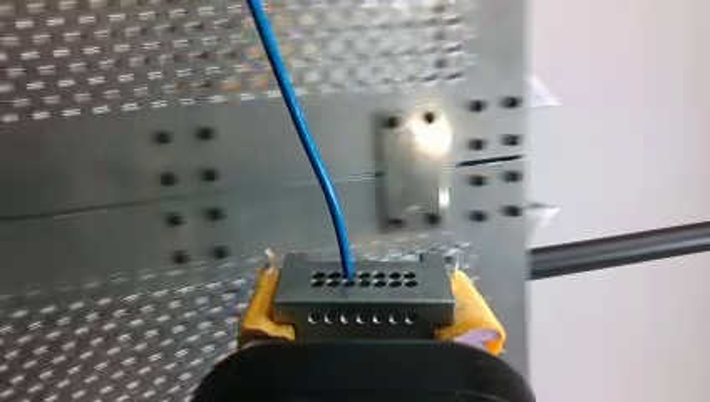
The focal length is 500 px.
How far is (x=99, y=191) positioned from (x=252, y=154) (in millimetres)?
112

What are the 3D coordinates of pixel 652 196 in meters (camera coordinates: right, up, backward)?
(0.287, 0.018, -0.493)

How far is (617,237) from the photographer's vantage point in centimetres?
49.6

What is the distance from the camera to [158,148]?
370 millimetres

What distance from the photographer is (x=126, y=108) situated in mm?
362

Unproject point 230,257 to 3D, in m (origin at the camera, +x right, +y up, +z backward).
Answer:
(-0.099, -0.033, -0.394)

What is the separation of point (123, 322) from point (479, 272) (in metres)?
0.290

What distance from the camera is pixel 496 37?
0.398 m

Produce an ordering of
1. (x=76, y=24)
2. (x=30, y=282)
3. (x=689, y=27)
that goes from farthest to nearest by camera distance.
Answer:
1. (x=689, y=27)
2. (x=30, y=282)
3. (x=76, y=24)

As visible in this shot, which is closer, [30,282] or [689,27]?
[30,282]

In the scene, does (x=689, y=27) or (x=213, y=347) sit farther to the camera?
(x=689, y=27)

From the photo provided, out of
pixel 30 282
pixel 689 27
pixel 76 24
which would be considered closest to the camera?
pixel 76 24

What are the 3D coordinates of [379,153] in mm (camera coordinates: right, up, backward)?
(18, 49, -398)

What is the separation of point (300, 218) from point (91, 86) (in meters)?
0.175

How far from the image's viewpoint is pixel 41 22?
343 millimetres

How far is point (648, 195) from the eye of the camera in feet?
1.614

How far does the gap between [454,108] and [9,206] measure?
13.31 inches

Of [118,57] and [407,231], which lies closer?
[118,57]

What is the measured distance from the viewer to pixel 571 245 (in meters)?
0.489

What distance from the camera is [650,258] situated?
494 millimetres

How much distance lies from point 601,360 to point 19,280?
0.520 meters

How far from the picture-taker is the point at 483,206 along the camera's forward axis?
42.2 cm

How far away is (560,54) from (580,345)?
0.279m
